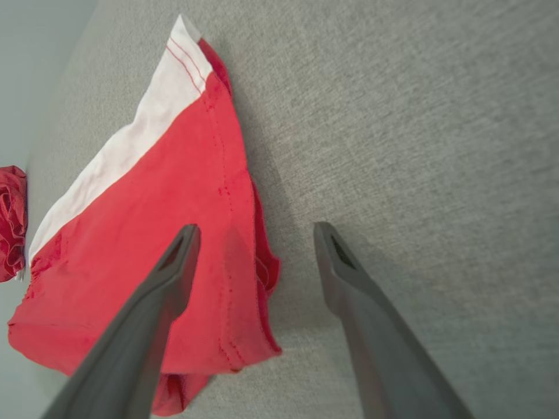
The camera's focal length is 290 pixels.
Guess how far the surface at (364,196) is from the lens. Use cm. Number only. 10.2
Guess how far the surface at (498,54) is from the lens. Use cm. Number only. 8.0
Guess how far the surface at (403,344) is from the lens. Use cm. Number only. 6.4
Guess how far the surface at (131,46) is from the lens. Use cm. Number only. 19.9
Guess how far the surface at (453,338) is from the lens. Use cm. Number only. 9.0
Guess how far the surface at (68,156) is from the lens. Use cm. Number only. 28.4
